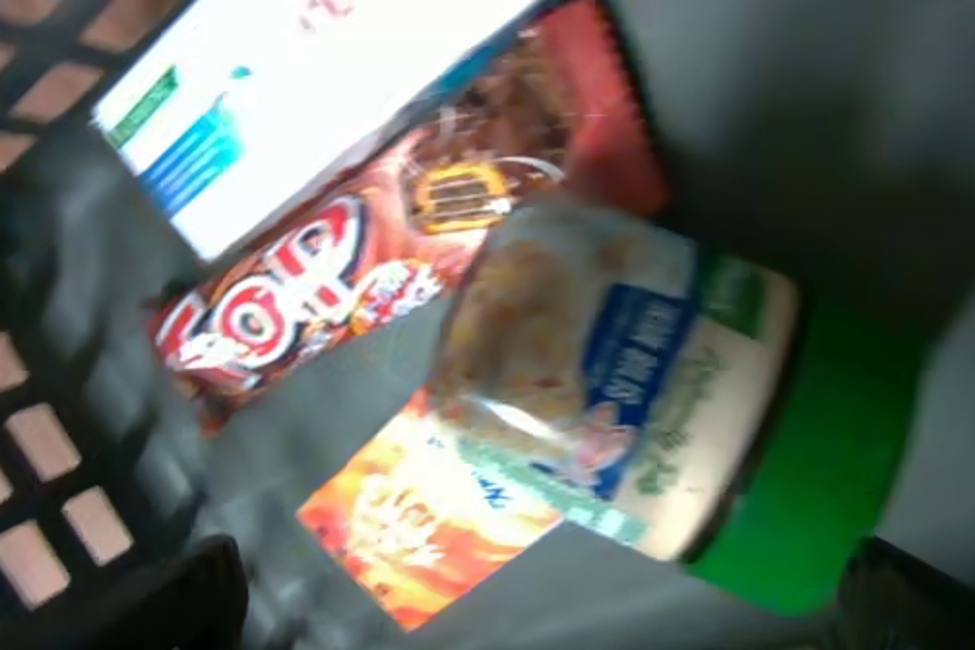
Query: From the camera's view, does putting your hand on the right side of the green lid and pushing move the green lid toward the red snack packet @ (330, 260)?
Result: yes
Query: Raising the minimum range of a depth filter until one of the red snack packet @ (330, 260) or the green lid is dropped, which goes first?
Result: the green lid
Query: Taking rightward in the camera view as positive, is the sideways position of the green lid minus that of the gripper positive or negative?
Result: positive
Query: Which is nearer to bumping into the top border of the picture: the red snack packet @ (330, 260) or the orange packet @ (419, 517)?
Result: the red snack packet
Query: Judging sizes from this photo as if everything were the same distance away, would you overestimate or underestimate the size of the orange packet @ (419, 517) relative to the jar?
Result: underestimate
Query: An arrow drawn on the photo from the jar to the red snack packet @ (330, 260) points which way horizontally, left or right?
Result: left
